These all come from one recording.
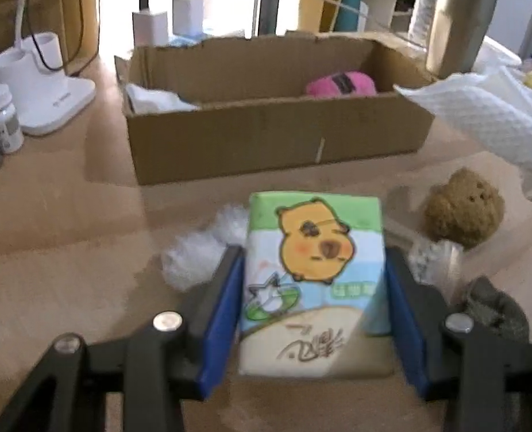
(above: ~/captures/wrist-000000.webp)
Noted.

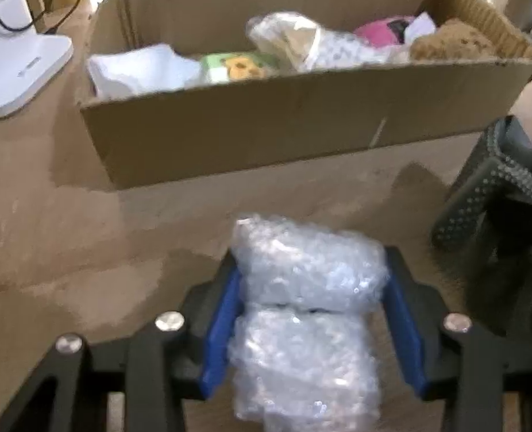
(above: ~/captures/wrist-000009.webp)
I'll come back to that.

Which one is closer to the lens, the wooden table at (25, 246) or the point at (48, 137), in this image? wooden table at (25, 246)
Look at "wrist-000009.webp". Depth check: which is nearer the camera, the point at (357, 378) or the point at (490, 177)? point at (357, 378)
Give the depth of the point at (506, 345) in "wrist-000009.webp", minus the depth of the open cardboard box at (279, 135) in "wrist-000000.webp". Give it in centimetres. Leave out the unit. -18.2
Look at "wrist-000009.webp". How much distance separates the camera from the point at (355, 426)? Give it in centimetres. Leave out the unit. 7.9
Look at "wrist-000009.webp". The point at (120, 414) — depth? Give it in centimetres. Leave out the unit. 12.1
